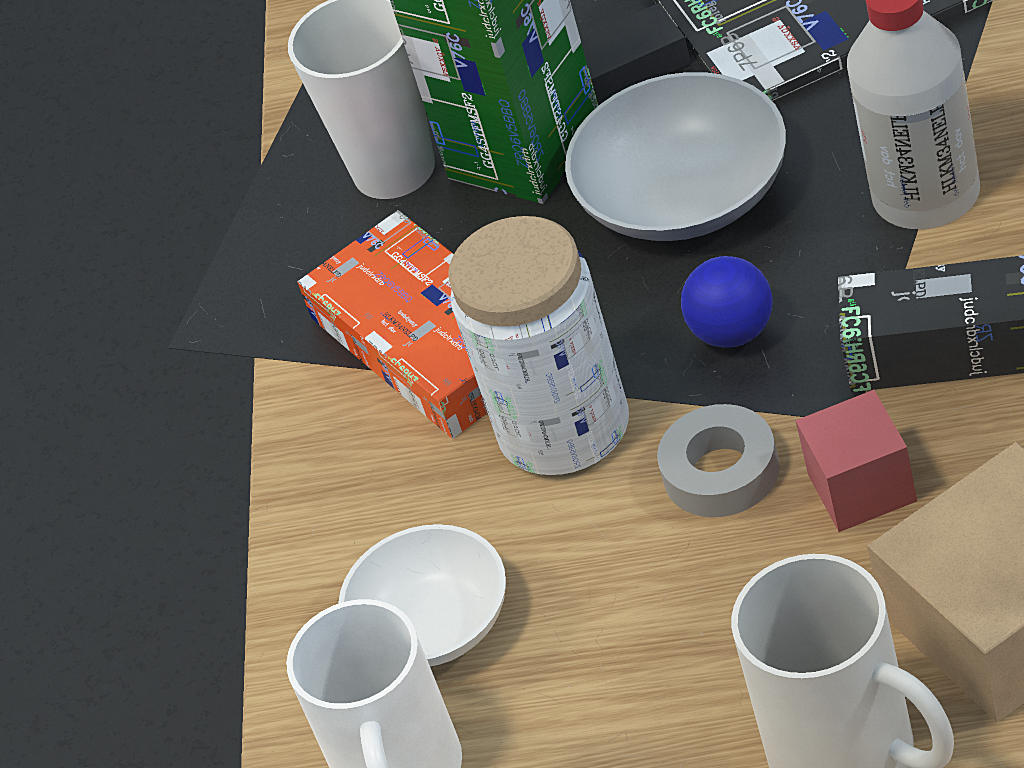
Question: How far do you reckon the block near <856, 460> is from the bottle near <913, 116>?
A. 0.08m
B. 0.21m
C. 0.13m
Answer: B.

Question: the roll of tape broader than 0.03m
A. Yes
B. No
Answer: A.

